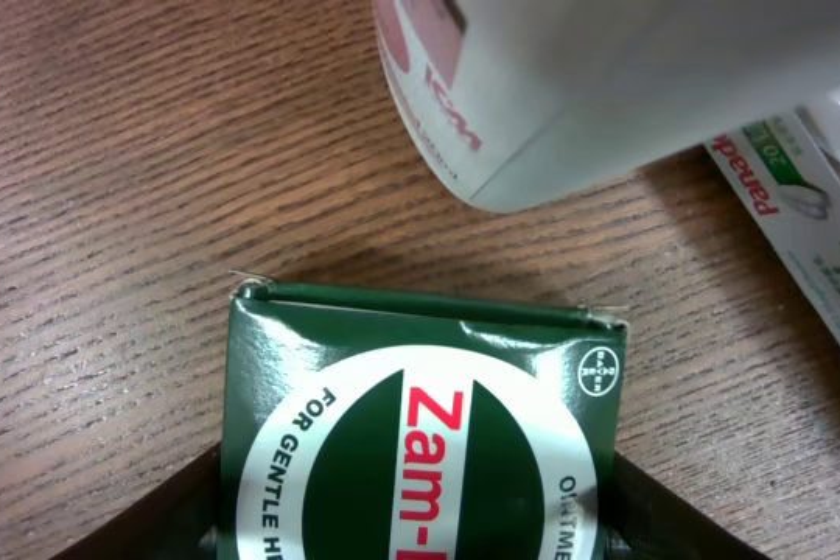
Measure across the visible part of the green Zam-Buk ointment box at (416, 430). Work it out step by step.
Physical span ≈ 5.8 cm
Opposite edges: (224, 418), (613, 443)
Span in the image = √((613 - 224)² + (443 - 418)²) = 390 px
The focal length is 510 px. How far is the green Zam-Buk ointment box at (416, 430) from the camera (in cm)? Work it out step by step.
Depth = focal length × physical span / span in the image = 510 × 5.8 / 390 = 7.6 cm
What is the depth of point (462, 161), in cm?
7.2
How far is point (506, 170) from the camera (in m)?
0.065
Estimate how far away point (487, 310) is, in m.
0.075
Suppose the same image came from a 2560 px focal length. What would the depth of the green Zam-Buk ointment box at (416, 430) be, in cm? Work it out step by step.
Depth = focal length × physical span / span in the image = 2560 × 5.8 / 390 = 38.1 cm
